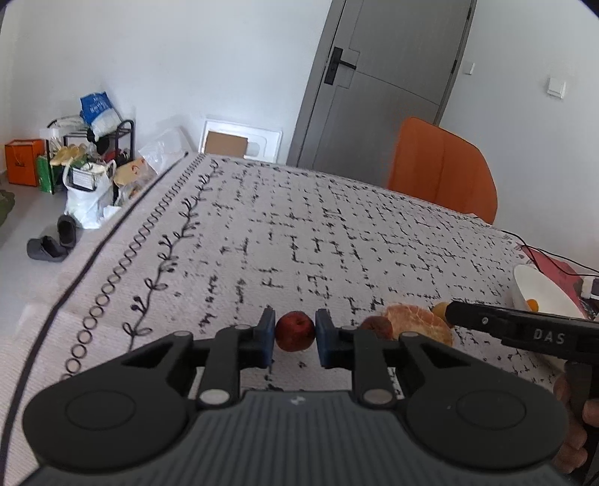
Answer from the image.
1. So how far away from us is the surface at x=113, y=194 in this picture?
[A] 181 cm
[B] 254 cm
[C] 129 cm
C
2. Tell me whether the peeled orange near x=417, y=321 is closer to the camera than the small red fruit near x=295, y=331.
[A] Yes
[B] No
B
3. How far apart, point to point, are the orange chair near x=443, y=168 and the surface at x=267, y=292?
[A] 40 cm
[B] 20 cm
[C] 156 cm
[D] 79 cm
D
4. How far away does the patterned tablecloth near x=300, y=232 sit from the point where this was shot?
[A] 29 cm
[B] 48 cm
A
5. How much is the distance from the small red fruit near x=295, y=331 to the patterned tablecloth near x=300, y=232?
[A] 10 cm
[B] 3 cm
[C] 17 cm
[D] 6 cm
C
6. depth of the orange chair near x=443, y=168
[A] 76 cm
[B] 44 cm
A
